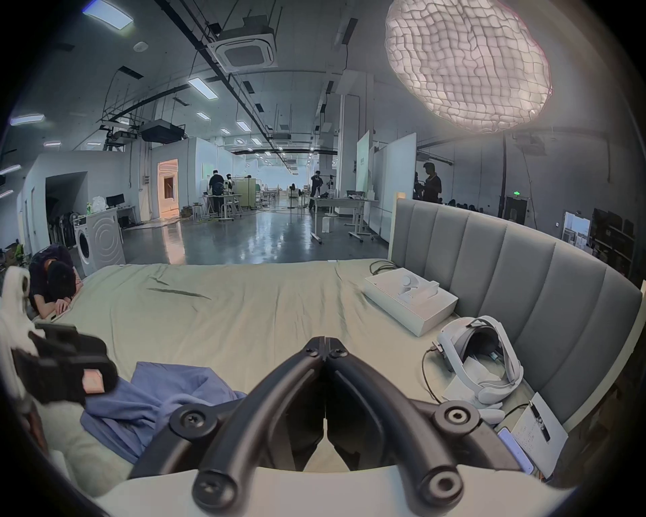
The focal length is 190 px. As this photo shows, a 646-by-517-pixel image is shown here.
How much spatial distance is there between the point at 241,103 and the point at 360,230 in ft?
16.96

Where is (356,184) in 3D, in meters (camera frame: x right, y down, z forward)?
(0.791, -1.716, 4.213)

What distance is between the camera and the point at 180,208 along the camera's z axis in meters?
5.65

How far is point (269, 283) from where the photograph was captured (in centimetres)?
76.4

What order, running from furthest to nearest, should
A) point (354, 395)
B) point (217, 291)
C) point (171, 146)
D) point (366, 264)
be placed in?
point (171, 146), point (366, 264), point (217, 291), point (354, 395)

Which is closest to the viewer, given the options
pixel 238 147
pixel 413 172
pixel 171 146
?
pixel 413 172

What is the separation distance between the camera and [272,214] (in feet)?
18.73

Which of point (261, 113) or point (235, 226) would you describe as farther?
point (261, 113)

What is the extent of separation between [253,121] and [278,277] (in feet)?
24.39

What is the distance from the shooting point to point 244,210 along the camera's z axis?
621.8cm

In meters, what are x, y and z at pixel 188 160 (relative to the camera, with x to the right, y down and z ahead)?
(-4.813, -3.529, 5.165)

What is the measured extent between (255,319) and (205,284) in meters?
0.35

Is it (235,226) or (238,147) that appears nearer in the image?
(235,226)

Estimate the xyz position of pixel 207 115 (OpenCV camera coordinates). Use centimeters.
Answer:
(-417.7, -516.7, 483.1)

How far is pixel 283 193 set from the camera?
21.189 feet

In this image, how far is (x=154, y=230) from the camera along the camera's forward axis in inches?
156.77

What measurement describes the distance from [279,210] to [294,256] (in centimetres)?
418.4

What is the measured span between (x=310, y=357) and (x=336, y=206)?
329.4cm

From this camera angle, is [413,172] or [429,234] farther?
[413,172]

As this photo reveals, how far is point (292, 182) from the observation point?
6534mm

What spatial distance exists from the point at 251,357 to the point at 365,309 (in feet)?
1.27

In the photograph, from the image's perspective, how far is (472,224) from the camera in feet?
1.60

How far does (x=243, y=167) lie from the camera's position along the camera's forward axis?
6.30m
